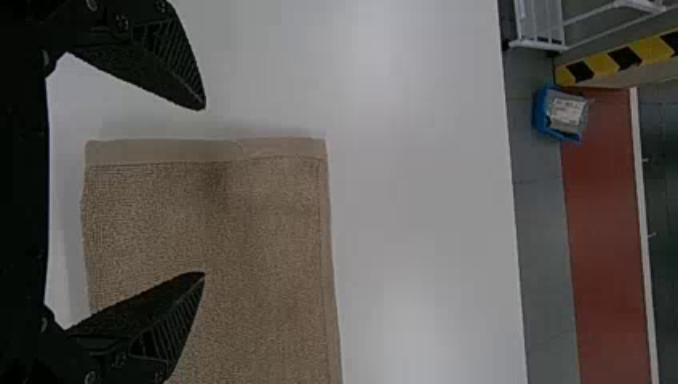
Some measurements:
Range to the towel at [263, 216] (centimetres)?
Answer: 26 centimetres
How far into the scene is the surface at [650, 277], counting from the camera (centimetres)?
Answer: 236 centimetres
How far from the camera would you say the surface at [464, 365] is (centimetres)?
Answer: 36 centimetres
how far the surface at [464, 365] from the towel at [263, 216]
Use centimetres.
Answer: 27 centimetres
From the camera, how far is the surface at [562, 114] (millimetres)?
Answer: 1706 millimetres
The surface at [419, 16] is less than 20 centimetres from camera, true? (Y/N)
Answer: N
